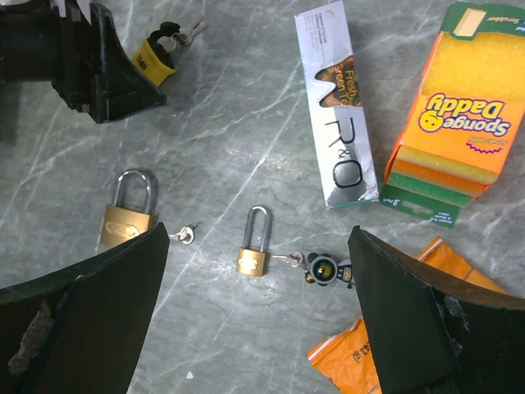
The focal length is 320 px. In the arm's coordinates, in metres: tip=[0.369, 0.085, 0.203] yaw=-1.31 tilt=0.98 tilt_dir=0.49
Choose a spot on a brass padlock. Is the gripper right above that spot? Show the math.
Brass padlock: at (250, 260)
Going straight down, the gripper lands at: (324, 225)
Error right in the image ≈ -0.076 m
Error up in the image ≈ -0.037 m
Image right, in the arm's axes = (cos(yaw), sin(yaw)) = (cos(-1.31), sin(-1.31)) = (0.258, -0.966)
Image up, in the arm's axes = (-sin(yaw), cos(yaw)) = (0.966, 0.258)
Move = error right · image right + error up · image up = -0.076 · (0.258, -0.966) + (-0.037) · (0.966, 0.258) = (-0.055, 0.064) m
Goal = tip + move = (0.369, 0.085) + (-0.055, 0.064) = (0.314, 0.149) m
Distance to move = √((-0.055)² + 0.064²) = 0.084 m
Lined up (within 0.02 m)? 0.084 ≥ 0.02, so no
